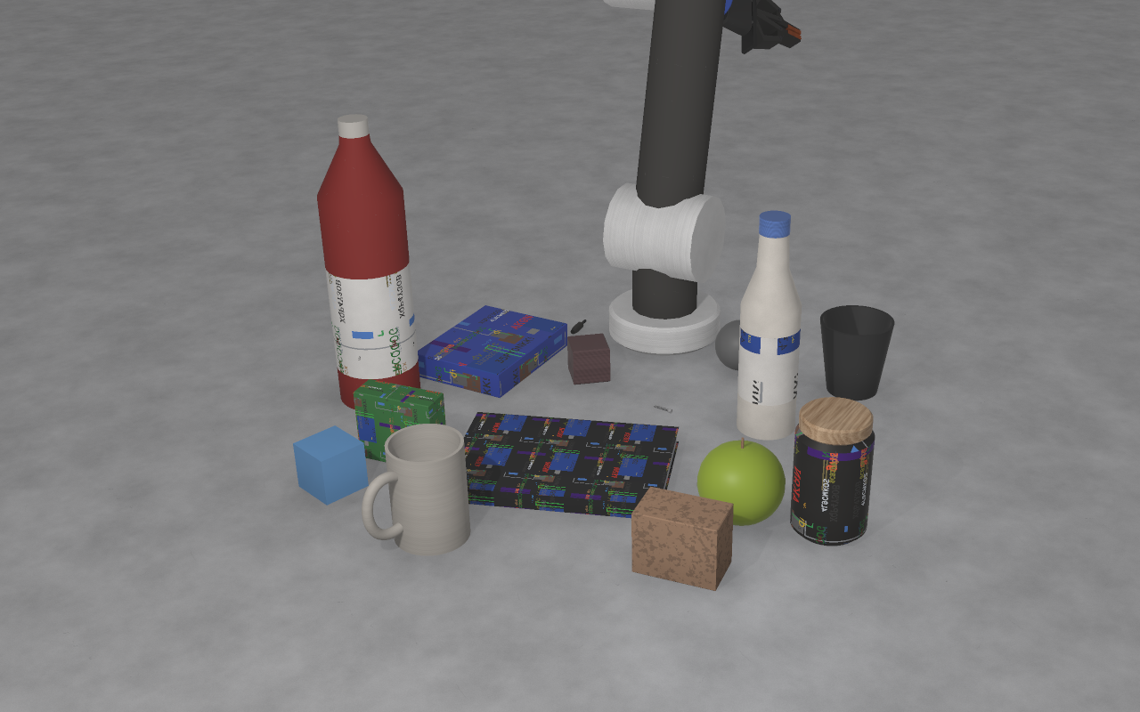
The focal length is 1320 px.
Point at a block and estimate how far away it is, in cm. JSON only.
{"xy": [589, 359], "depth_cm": 144.7}
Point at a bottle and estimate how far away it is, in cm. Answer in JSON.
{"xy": [367, 265], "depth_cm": 134.0}
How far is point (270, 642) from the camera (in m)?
1.073
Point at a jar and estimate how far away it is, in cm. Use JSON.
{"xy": [832, 471], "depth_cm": 113.1}
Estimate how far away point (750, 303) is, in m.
1.289
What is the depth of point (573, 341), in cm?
146.4
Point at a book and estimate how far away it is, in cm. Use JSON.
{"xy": [565, 463], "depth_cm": 127.6}
